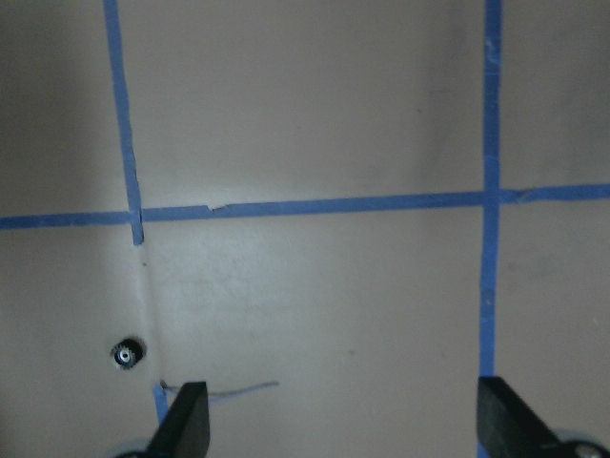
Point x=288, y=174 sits 30cm from the camera.
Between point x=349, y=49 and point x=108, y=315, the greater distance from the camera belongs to point x=108, y=315.
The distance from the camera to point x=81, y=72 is 31cm.
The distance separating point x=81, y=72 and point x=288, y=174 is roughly 16cm.
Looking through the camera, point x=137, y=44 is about 30cm away.
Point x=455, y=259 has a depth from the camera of 30cm.
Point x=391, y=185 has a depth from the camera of 29cm.
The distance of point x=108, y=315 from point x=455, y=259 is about 26cm.
